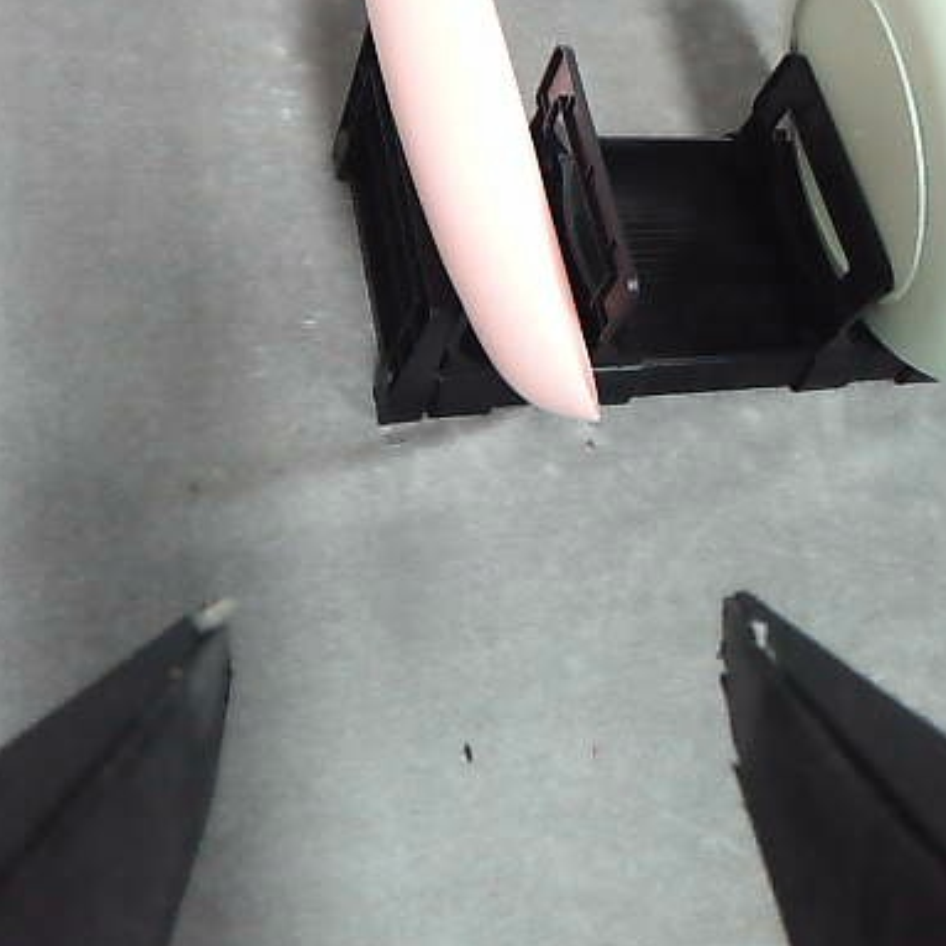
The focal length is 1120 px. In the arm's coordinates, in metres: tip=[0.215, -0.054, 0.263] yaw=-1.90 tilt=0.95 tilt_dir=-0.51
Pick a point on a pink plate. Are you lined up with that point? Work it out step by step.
Pink plate: pixel (460, 92)
Where the gripper would land if lowered vertically: (279, 912)
Error right in the image ≈ 0.013 m
Error up in the image ≈ 0.160 m
Image right, in the arm's axes = (cos(yaw), sin(yaw)) = (cos(-1.90), sin(-1.90)) = (-0.323, -0.946)
Image up, in the arm's axes = (-sin(yaw), cos(yaw)) = (0.946, -0.323)
Move = error right × image right + error up × image up = 0.013 × (-0.323, -0.946) + 0.160 × (0.946, -0.323) = (0.147, -0.064) m
New position = tip + move = (0.215, -0.054) + (0.147, -0.064) = (0.362, -0.118) m
Distance to move = √(0.147² + (-0.064)²) = 0.160 m
Lined up (within 0.02 m)? 0.160 ≥ 0.02, so no
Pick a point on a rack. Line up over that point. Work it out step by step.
Rack: pixel (658, 275)
Where the gripper would land if lowered vertically: (279, 912)
Error right in the image ≈ 0.128 m
Error up in the image ≈ 0.234 m
Image right, in the arm's axes = (cos(yaw), sin(yaw)) = (cos(-1.90), sin(-1.90)) = (-0.323, -0.946)
Image up, in the arm's axes = (-sin(yaw), cos(yaw)) = (0.946, -0.323)
Move = error right × image right + error up × image up = 0.128 × (-0.323, -0.946) + 0.234 × (0.946, -0.323) = (0.180, -0.197) m
New position = tip + move = (0.215, -0.054) + (0.180, -0.197) = (0.395, -0.251) m
Distance to move = √(0.180² + (-0.197)²) = 0.267 m
Lined up already (within 0.02 m)? 0.267 ≥ 0.02, so no
